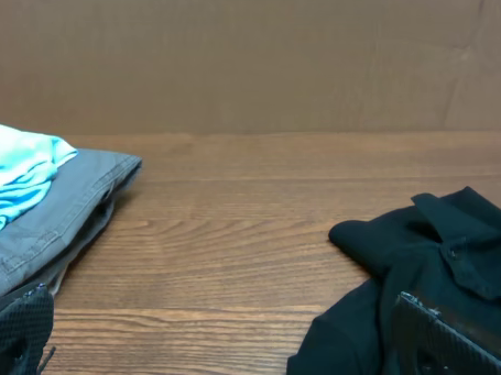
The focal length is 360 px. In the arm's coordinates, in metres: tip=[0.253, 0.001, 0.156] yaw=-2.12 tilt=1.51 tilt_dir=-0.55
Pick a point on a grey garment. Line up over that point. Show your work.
Grey garment: at (43, 239)
Going straight down, the gripper lands: below the picture
Error right in the picture ≈ -0.148 m
Error up in the picture ≈ 0.160 m
Picture right, in the arm's axes = (cos(yaw), sin(yaw)) = (cos(-2.12), sin(-2.12)) = (-0.522, -0.853)
Picture up, in the arm's axes = (-sin(yaw), cos(yaw)) = (0.853, -0.522)
Move = error right × picture right + error up × picture up = -0.148 × (-0.522, -0.853) + 0.160 × (0.853, -0.522) = (0.214, 0.043) m
Goal = tip + move = (0.253, 0.001) + (0.214, 0.043) = (0.467, 0.044) m
Distance to move = √(0.214² + 0.043²) = 0.218 m
Lined up before the move (within 0.02 m)? 0.218 ≥ 0.02, so no
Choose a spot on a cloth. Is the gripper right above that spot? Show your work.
Cloth: at (483, 261)
Going straight down, the gripper lands: below the picture
Error right in the picture ≈ 0.231 m
Error up in the picture ≈ 0.176 m
Picture right, in the arm's axes = (cos(yaw), sin(yaw)) = (cos(-2.12), sin(-2.12)) = (-0.522, -0.853)
Picture up, in the arm's axes = (-sin(yaw), cos(yaw)) = (0.853, -0.522)
Move = error right × picture right + error up × picture up = 0.231 × (-0.522, -0.853) + 0.176 × (0.853, -0.522) = (0.030, -0.289) m
Goal = tip + move = (0.253, 0.001) + (0.030, -0.289) = (0.283, -0.288) m
Distance to move = √(0.030² + (-0.289)²) = 0.291 m
Lined up (within 0.02 m)? 0.291 ≥ 0.02, so no
